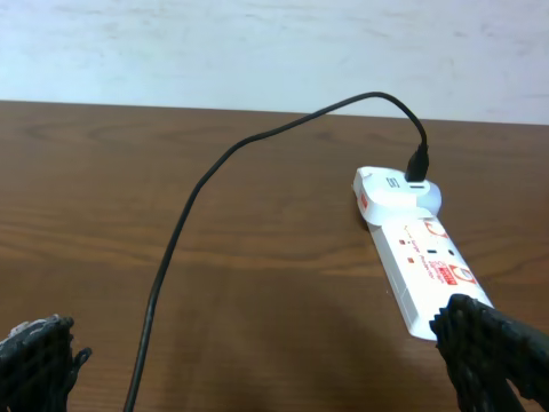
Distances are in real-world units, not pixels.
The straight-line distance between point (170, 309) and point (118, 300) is 44 millimeters.
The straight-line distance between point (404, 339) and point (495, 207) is 236 millimeters.
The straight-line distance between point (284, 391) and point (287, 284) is 92 millimeters.
